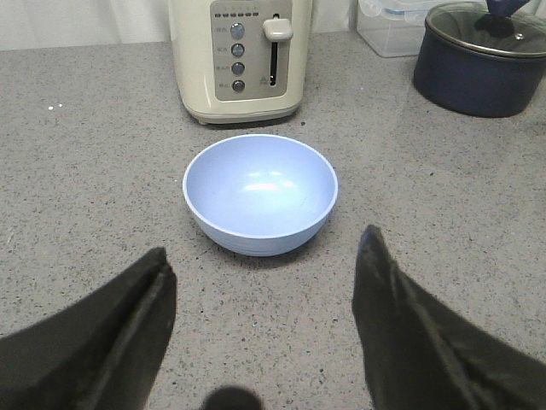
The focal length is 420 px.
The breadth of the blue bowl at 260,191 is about 0.13 m.
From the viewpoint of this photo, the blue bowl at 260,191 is 0.41 m away.
